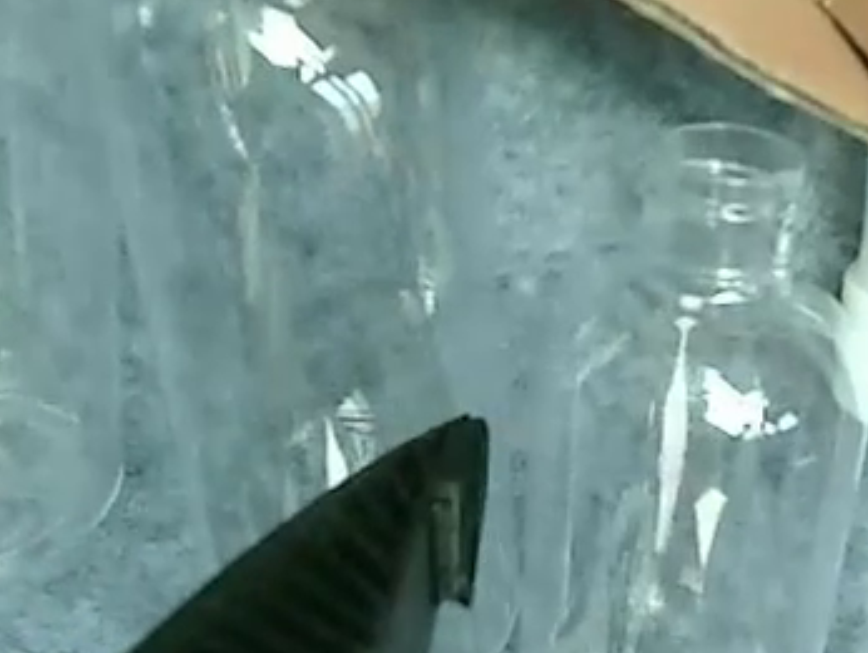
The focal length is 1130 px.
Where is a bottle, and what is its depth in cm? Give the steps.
Location: (691, 506)
Edges: (539, 465), (847, 526)
Apparent size = sqrt((847 - 539)^2 + (526 - 465)^2) = 314 px
Real size: about 4.8 cm
Depth = focal length * real size / apparent size = 1130 * 4.8 / 314 = 17.3 cm
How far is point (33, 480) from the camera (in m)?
0.177
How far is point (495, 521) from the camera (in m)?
0.176
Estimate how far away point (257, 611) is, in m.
0.094
